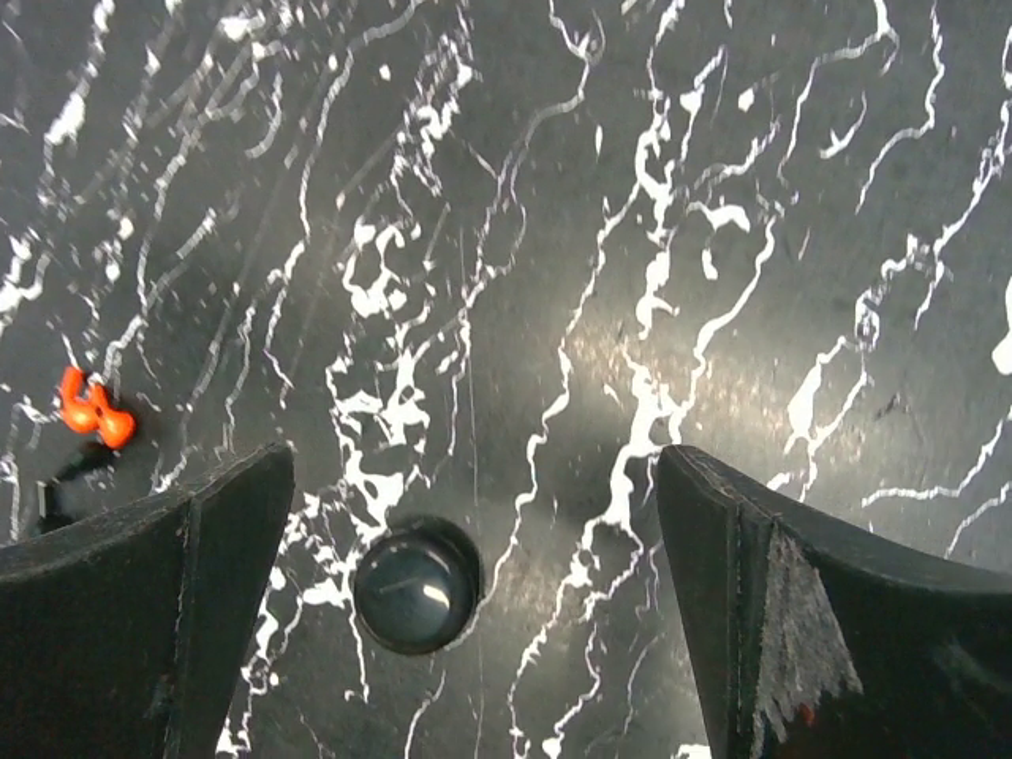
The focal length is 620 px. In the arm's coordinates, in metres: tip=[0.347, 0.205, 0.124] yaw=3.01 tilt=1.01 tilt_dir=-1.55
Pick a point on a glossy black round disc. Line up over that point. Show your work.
Glossy black round disc: at (419, 576)
Going straight down, the gripper lands at: (543, 454)
Gap right in the image ~ -0.045 m
Gap up in the image ~ -0.047 m
Image right, in the arm's axes = (cos(yaw), sin(yaw)) = (cos(3.01), sin(3.01)) = (-0.991, 0.131)
Image up, in the arm's axes = (-sin(yaw), cos(yaw)) = (-0.131, -0.991)
Move = gap right * image right + gap up * image up = -0.045 * (-0.991, 0.131) + (-0.047) * (-0.131, -0.991) = (0.051, 0.041) m
Goal = tip + move = (0.347, 0.205) + (0.051, 0.041) = (0.398, 0.246) m
Distance to move = sqrt(0.051**2 + 0.041**2) = 0.065 m
Lined up before moving (within 0.02 m)? 0.065 >= 0.02, so no
